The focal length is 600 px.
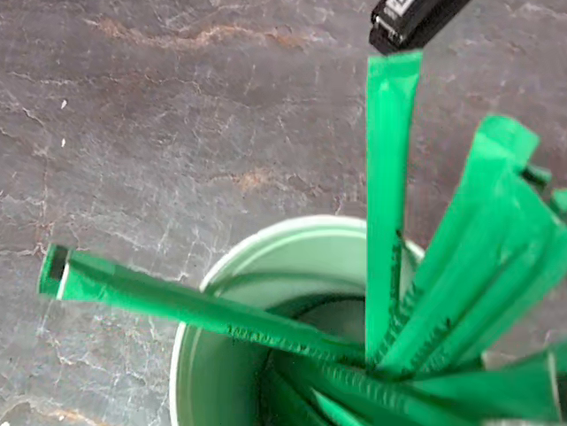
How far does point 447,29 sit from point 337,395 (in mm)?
265

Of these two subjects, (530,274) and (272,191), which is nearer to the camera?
(530,274)

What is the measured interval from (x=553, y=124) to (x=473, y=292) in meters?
0.235

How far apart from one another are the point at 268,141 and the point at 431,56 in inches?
4.71

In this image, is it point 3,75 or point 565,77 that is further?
point 3,75

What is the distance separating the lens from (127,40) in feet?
1.458

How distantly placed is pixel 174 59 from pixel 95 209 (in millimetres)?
115

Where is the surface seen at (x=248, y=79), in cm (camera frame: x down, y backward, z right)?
(-8.6, -41.6, -2.5)

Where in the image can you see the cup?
(222, 406)

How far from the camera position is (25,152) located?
43.0 centimetres

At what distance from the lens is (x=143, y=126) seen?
420 mm

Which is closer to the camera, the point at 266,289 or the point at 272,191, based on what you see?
the point at 266,289

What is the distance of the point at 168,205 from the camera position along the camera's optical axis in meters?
0.398

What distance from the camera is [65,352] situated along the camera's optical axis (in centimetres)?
38.0

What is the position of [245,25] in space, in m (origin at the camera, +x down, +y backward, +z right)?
(-0.125, -0.430, -0.027)

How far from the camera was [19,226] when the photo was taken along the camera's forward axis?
1.357 ft

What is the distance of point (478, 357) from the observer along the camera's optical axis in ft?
0.626

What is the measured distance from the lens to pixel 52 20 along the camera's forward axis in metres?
0.462
